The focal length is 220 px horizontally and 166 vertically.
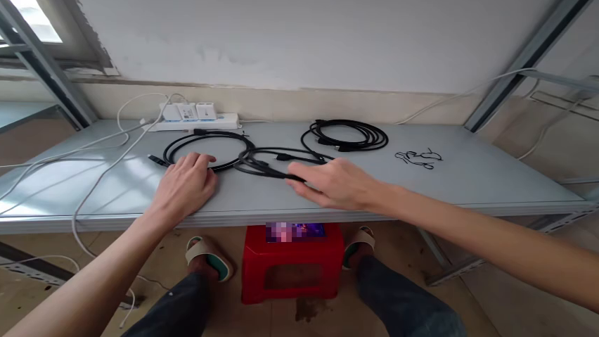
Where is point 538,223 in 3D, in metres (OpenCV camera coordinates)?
(0.571, 0.170, 0.539)

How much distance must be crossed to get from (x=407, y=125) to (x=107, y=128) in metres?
0.87

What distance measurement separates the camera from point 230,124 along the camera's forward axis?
0.58 meters

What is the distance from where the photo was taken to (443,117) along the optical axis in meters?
0.67

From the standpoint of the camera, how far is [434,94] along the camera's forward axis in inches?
24.13

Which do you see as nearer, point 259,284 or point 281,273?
point 259,284

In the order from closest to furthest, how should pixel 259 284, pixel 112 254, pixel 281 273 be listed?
pixel 112 254, pixel 259 284, pixel 281 273

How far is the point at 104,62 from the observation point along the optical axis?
508 mm

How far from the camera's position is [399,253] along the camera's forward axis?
112.5 centimetres

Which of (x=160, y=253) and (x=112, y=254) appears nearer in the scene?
(x=112, y=254)

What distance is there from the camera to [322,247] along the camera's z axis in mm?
674

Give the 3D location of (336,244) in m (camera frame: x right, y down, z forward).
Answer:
(0.109, 0.286, 0.673)

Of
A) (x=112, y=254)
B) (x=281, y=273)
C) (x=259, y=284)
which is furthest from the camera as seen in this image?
(x=281, y=273)

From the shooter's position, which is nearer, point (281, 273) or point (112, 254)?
point (112, 254)

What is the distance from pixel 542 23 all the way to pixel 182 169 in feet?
2.82

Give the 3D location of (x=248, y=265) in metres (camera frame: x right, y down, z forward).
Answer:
(-0.141, 0.353, 0.672)

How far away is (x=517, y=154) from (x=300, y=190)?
0.81 metres

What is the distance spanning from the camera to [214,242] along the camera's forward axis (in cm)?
105.2

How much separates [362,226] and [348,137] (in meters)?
0.71

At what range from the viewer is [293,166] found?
0.885ft

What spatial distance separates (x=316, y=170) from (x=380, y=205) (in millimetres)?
98

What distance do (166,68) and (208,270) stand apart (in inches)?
36.32

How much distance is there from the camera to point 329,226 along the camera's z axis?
665mm
